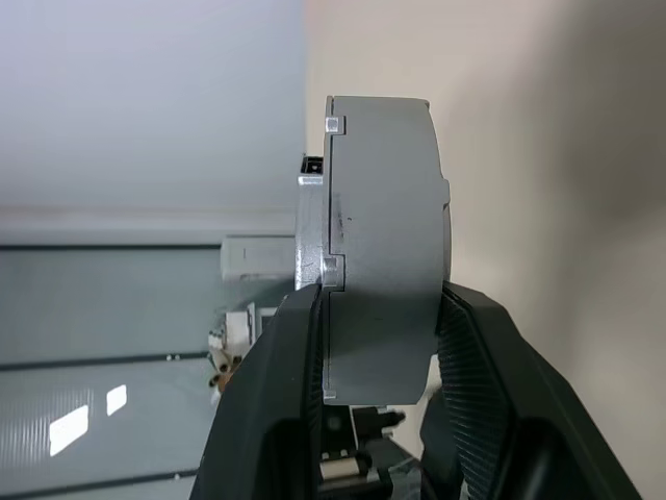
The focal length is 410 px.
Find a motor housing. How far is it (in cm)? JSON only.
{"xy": [386, 239], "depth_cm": 9.2}
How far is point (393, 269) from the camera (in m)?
0.091
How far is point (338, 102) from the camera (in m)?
0.107
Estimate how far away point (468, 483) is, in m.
0.075
